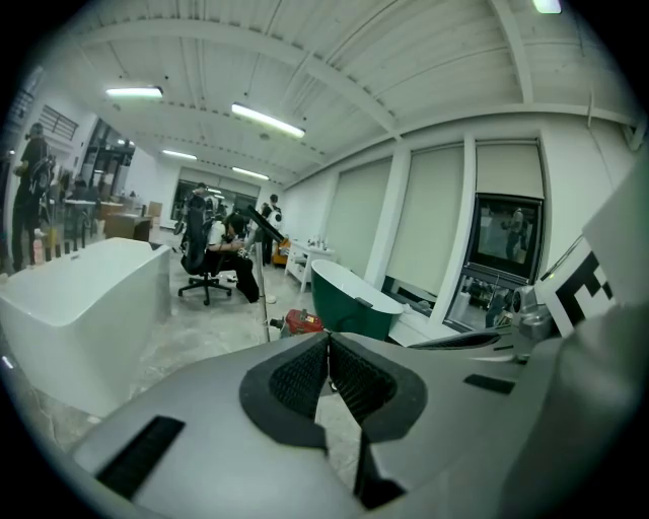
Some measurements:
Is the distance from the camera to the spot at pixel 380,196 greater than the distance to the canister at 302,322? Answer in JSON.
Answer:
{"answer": true}
